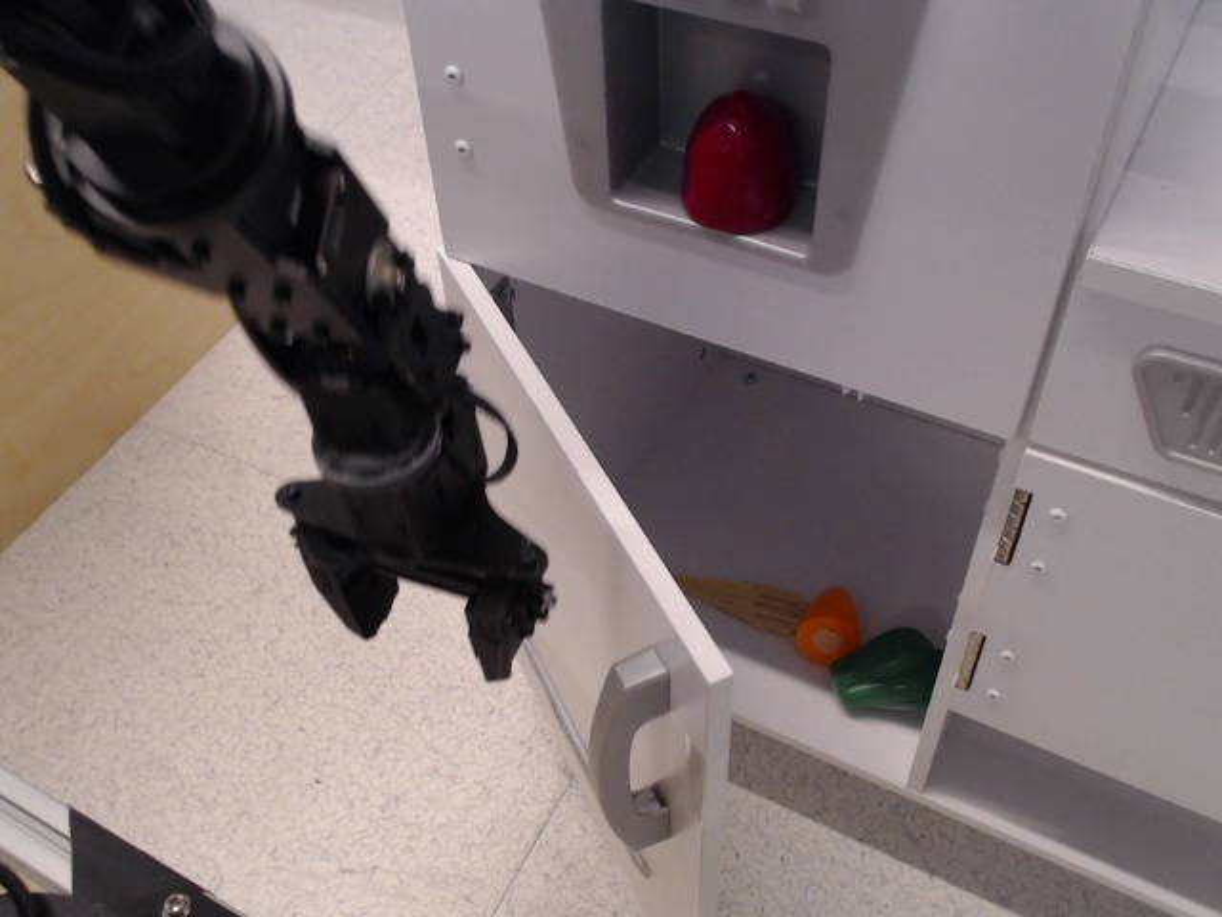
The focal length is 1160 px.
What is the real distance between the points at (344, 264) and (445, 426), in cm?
9.3
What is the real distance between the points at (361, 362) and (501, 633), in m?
0.11
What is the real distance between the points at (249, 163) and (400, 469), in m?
0.13
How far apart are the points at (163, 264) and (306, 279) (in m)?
0.04
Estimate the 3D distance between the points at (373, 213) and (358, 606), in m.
0.18
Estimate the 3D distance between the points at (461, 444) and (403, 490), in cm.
3.5
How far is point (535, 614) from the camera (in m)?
0.39
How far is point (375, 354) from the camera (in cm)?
33.3
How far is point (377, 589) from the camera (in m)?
0.44
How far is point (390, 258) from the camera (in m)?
0.31
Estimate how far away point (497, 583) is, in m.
0.39
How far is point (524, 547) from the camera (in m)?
0.38
